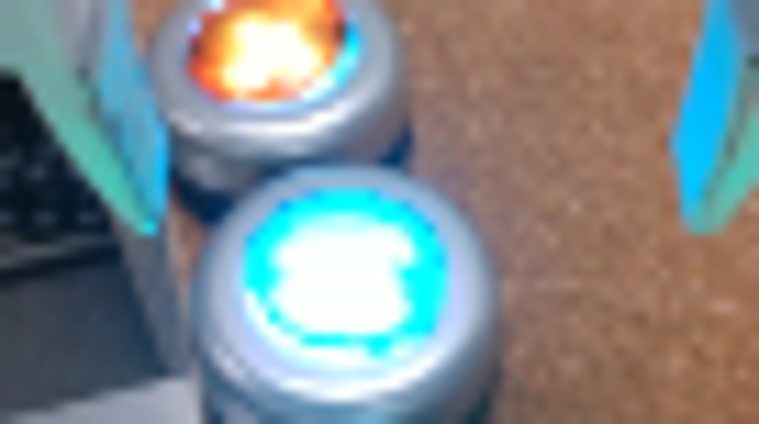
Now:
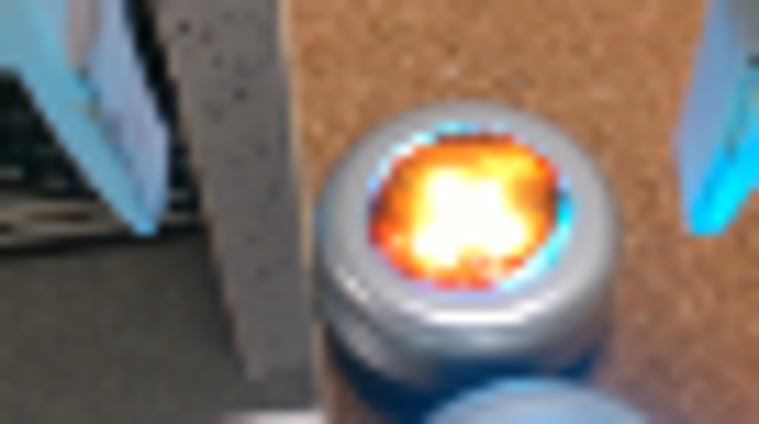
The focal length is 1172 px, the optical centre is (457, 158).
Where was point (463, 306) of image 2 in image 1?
[268, 119]
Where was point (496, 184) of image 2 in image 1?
[293, 24]
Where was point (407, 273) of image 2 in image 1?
[219, 97]
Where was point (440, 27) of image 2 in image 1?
out of view
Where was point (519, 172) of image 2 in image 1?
[311, 13]
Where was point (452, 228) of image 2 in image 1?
[256, 60]
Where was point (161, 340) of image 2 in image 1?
[89, 362]
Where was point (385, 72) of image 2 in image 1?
out of view
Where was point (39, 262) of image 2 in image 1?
out of view
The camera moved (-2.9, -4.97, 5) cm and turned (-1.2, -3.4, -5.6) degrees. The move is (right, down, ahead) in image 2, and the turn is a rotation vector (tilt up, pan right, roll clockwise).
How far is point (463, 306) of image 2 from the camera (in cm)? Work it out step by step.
Match in image 1: (268, 119)
Lens distortion: small
Corrected for the turn = (268, 119) rotated by (1.2, 3.4, 5.6) degrees = (344, 80)
Parallax in y = 80 - 306 = -226 px
Pixels from centre = 80 - 158 = -78 px
Depth = (focal length · move down - pixels from centre · move ahead) / parallax = (1172 · (-4.97) - (-78) · 5) / (-226) = (-5824.84 - (-390)) / (-226) = -5434.84 / (-226) = 24.0 cm
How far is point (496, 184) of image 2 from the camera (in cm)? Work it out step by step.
Match in image 1: (293, 24)
Lens distortion: small
Corrected for the turn = (293, 24) rotated by (1.2, 3.4, 5.6) degrees = (378, -12)
Parallax in y = -12 - 184 = -196 px
Pixels from centre = -12 - 158 = -170 px
Depth = (focal length · move down - pixels from centre · move ahead) / parallax = (1172 · (-4.97) - (-170) · 5) / (-196) = (-5824.84 - (-850)) / (-196) = -4974.84 / (-196) = 25.4 cm
